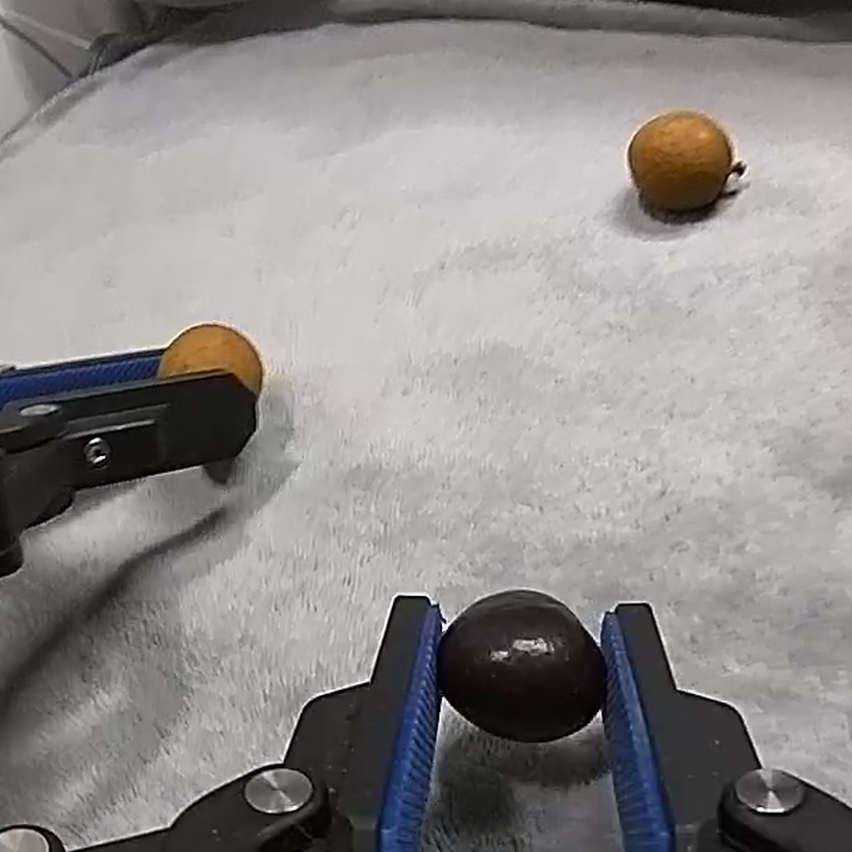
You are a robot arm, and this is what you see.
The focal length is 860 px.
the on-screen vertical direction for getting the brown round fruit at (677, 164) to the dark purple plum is down
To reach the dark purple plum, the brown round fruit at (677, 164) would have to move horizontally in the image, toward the left.
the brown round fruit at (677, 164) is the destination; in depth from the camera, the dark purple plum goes farther
